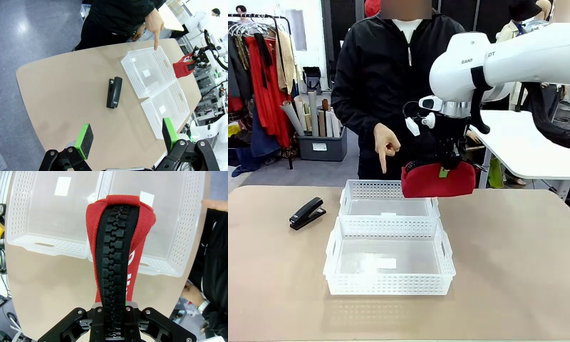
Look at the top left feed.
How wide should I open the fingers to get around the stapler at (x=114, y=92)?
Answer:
1.9 in
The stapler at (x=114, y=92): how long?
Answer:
4.6 in
